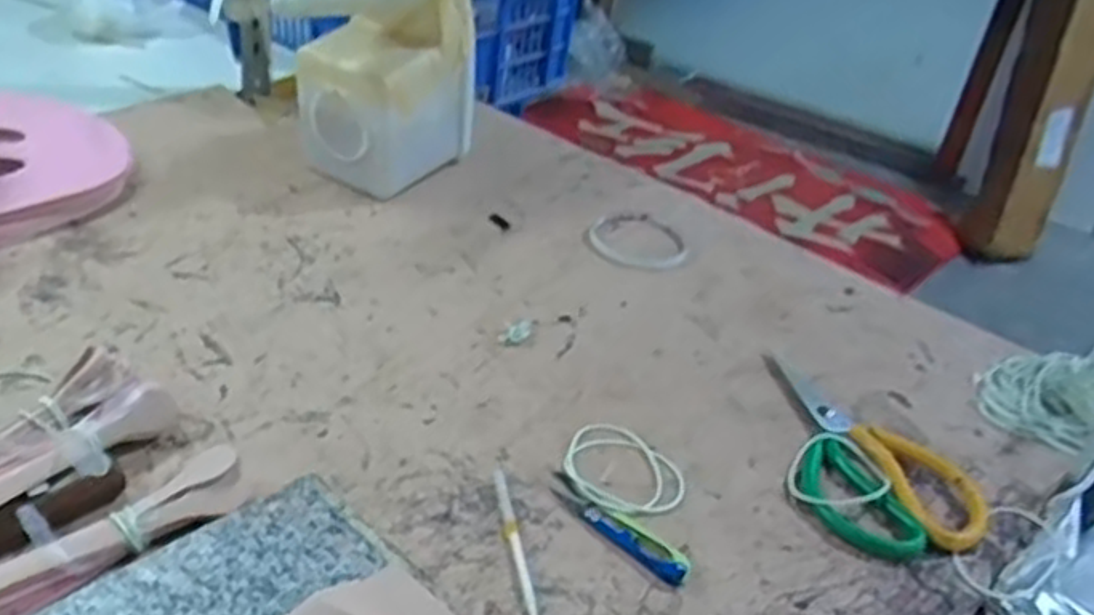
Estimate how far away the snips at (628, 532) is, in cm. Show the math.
Opposite edges: (555, 487), (687, 576)
Physical span ≈ 9.4 cm
Span in the image = √((687 − 555)² + (576 − 487)²) = 159 px
Focal length ≈ 990 px
Distance = focal length × physical span ÷ span in the image = 990 × 9.4 ÷ 159 = 58.5 cm
